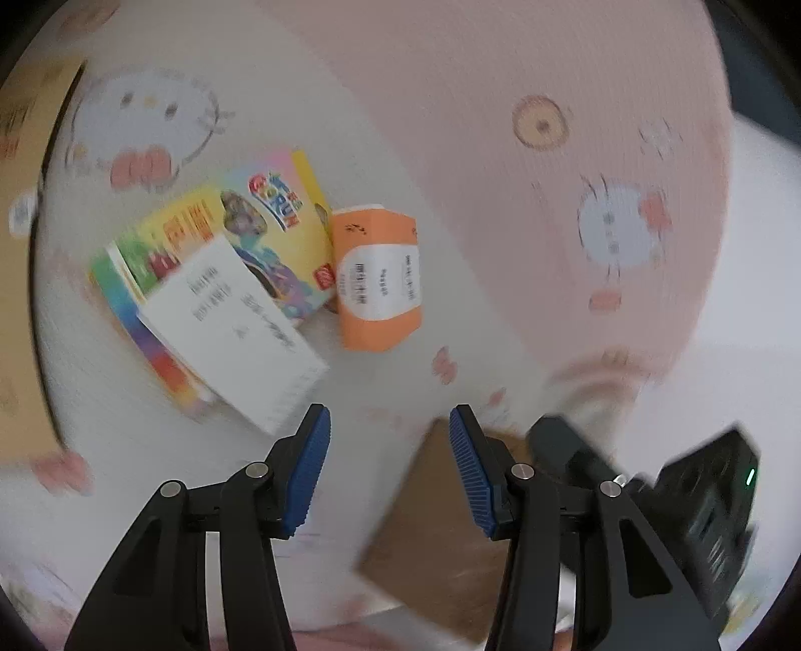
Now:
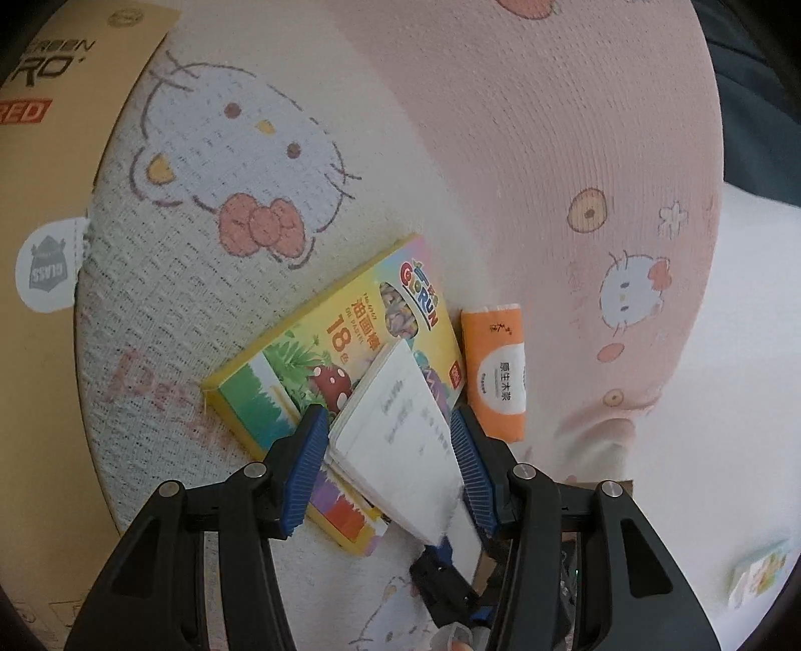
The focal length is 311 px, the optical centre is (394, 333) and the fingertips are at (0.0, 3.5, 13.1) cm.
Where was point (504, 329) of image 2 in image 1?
[359, 229]
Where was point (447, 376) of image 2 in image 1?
[310, 275]
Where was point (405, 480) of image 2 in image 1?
[219, 355]
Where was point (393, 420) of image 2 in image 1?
[204, 300]
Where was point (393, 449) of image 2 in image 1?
[204, 324]
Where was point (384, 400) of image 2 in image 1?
[192, 281]
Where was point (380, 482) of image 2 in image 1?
[186, 349]
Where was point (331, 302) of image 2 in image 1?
[171, 207]
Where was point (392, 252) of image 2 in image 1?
[241, 166]
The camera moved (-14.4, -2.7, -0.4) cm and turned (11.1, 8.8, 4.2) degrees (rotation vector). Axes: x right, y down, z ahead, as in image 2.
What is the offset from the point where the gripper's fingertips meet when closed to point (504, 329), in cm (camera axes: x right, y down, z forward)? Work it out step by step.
In image 1: (359, 229)
Lens distortion: small
Without the rotation = (359, 229) rotated by (-11.1, -8.8, -4.2) degrees = (307, 295)
Disparity in x = 307 - 504 = -197 px
Pixels from centre = 307 - 394 = -87 px
Depth = (focal length · move right - pixels from centre · move ahead) / disparity = (311 · (-14.4) - (-87) · (-0.4)) / (-197) = (-4478.4 - 34.8) / (-197) = -4513.2 / (-197) = 22.9 cm
Right of the camera ≈ 8.5 cm
Down from the camera ≈ -0.4 cm
From the fingertips = (right, down, depth) - fingertips = (8.5, -0.4, 22.9) - (0.0, 3.5, 13.1) = (8.5, -3.9, 9.8) cm
Would the fingertips close on that exact spot? no
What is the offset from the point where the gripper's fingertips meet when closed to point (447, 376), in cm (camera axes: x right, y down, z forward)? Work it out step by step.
In image 1: (310, 275)
Lens distortion: small
Without the rotation = (310, 275) rotated by (-11.1, -8.8, -4.2) degrees = (256, 343)
Disparity in x = 256 - 447 = -191 px
Pixels from centre = 256 - 394 = -138 px
Depth = (focal length · move right - pixels from centre · move ahead) / disparity = (311 · (-14.4) - (-138) · (-0.4)) / (-191) = (-4478.4 - 55.2) / (-191) = -4533.6 / (-191) = 23.7 cm
Right of the camera = (x - centre x) · depth / focal length = (447 - 394) · 23.7 / 311 = 4.0 cm
Down from the camera = (y - centre y) · depth / focal length = (376 - 333) · 23.7 / 311 = 3.3 cm
From the fingertips = (right, down, depth) - fingertips = (4.0, 3.3, 23.7) - (0.0, 3.5, 13.1) = (4.0, -0.2, 10.6) cm
Would the fingertips close on that exact spot? no
